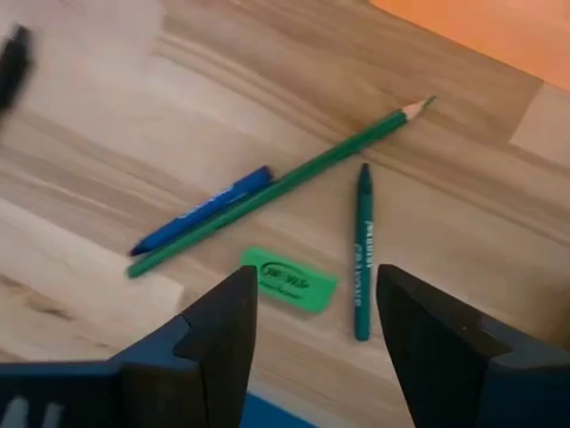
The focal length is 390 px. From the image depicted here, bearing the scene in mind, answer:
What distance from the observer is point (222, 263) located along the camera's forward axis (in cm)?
20.2

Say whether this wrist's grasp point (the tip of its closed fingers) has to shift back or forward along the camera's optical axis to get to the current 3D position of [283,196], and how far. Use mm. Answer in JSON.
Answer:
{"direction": "forward", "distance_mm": 82}

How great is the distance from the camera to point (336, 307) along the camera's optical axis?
200 millimetres

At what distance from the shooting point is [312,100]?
180mm

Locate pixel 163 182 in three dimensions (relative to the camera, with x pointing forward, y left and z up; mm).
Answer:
(197, 62, 16)

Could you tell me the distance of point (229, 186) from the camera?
0.634 feet

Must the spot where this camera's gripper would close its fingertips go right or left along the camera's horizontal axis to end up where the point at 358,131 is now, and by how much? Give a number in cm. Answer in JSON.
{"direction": "right", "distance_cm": 2.4}

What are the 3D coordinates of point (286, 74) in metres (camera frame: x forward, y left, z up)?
(0.179, -0.001, 0.065)

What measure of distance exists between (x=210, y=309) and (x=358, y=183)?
0.123 metres

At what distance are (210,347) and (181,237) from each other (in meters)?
0.144

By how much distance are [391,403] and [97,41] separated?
9.42 inches

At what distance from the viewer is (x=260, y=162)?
0.189 metres

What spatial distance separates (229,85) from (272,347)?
0.138m

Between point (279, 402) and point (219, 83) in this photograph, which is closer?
point (219, 83)

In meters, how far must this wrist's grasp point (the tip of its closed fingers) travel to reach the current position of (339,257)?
0.087

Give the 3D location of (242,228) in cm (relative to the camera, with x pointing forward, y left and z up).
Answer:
(19.7, 2.1, -0.8)

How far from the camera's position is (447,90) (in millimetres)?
172

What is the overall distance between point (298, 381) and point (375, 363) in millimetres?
43

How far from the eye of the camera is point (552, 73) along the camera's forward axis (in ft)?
0.541

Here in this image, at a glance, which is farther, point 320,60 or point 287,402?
point 287,402

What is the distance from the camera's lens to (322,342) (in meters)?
0.205

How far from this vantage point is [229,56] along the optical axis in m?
0.180

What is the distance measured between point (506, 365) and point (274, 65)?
0.157 meters

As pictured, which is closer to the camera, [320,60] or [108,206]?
[320,60]

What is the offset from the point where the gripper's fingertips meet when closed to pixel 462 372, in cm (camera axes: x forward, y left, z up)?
(-4.4, -2.0, -0.8)
